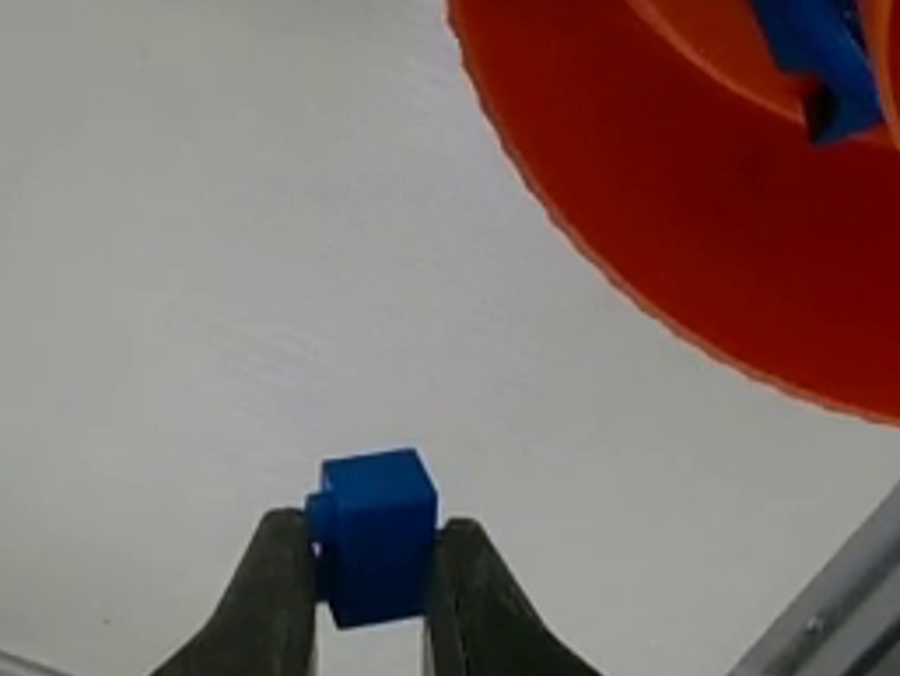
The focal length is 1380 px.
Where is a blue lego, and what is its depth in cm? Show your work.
Pixel: (369, 520)
Opposite edges: (364, 455), (389, 621)
Span in pixels = √((389 - 364)² + (621 - 455)²) = 168 px
True span ≈ 1.7 cm
Distance from the camera = focal length × true span / span in pixels = 1380 × 1.7 / 168 = 14.0 cm
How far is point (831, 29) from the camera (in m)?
0.19
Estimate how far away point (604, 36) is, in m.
0.20
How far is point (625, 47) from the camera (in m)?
0.21
